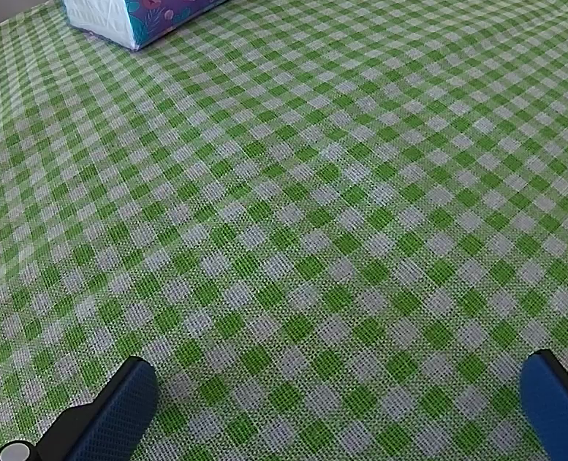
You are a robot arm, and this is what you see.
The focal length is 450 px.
Prompt: Locate a green checked tablecloth and estimate the distance from the camera (inches). Don't guess: give missing if it isn't shown.
Response: (341, 182), 5.6 inches

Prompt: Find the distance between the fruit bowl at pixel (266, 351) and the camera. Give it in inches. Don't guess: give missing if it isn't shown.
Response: missing

